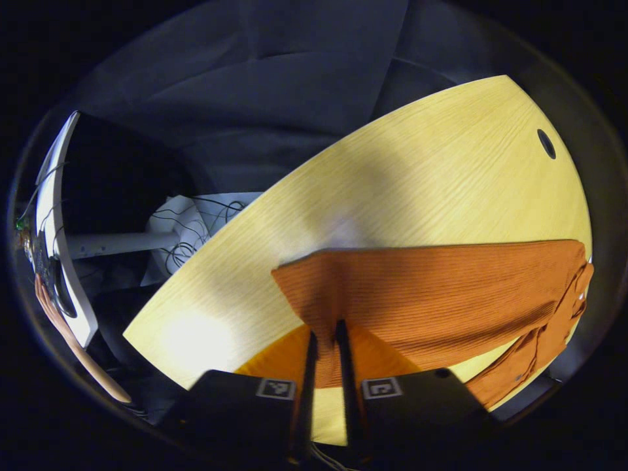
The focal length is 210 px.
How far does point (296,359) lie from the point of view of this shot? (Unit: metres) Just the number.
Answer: 0.090
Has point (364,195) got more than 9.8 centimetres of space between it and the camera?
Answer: Yes
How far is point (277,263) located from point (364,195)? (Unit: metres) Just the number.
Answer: 0.076
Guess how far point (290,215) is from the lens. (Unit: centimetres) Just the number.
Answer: 13.3
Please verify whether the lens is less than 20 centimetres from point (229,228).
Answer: Yes
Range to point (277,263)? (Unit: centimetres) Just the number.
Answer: 13.6
